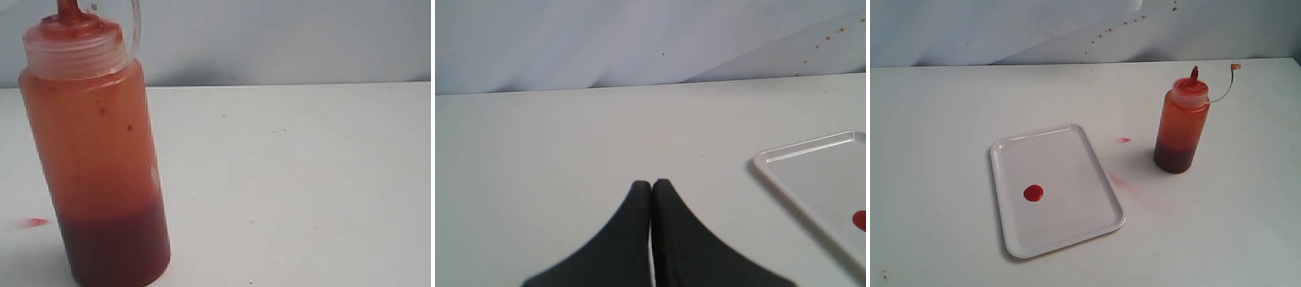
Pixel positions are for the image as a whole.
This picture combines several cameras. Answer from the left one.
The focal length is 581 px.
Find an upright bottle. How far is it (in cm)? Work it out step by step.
Position in the image: (98, 148)
Edges: (35, 140), (148, 110)
Apparent size = sqrt((148 - 35)^2 + (140 - 110)^2) = 117 px
Actual size: about 6.7 cm
Depth = focal length * actual size / apparent size = 581 * 6.7 / 117 = 33.3 cm
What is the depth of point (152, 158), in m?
0.375
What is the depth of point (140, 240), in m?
0.386
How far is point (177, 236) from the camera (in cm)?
45.3
